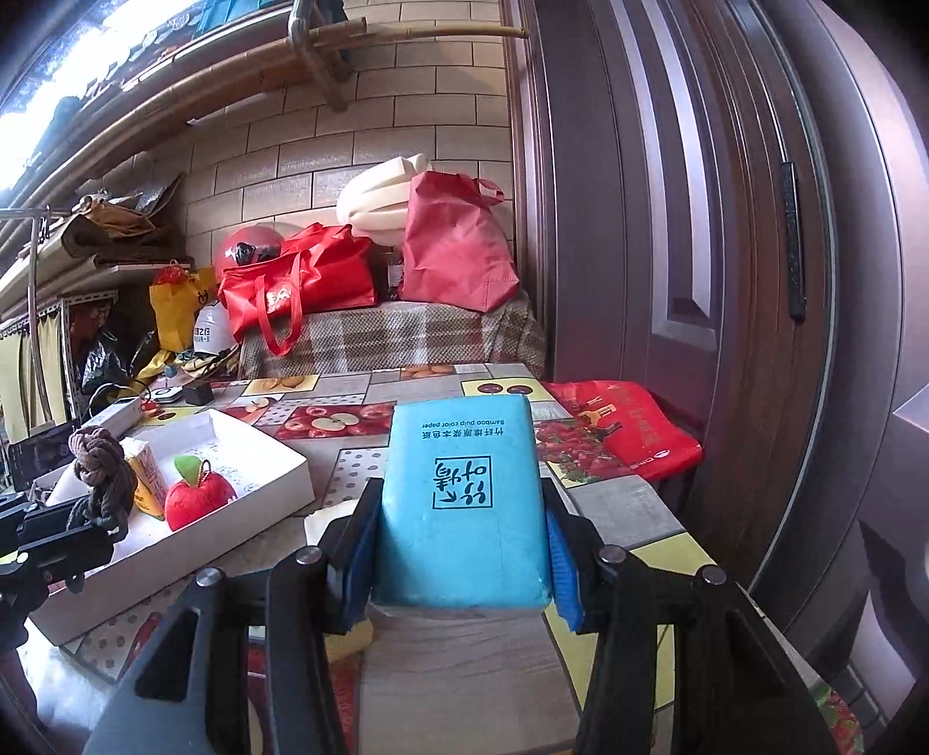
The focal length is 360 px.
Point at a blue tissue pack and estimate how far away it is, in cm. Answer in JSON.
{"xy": [463, 538], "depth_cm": 9.3}
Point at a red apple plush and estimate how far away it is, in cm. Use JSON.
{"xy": [188, 502], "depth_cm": 20.6}
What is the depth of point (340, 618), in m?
0.064
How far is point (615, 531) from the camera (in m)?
0.235
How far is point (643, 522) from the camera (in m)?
0.236
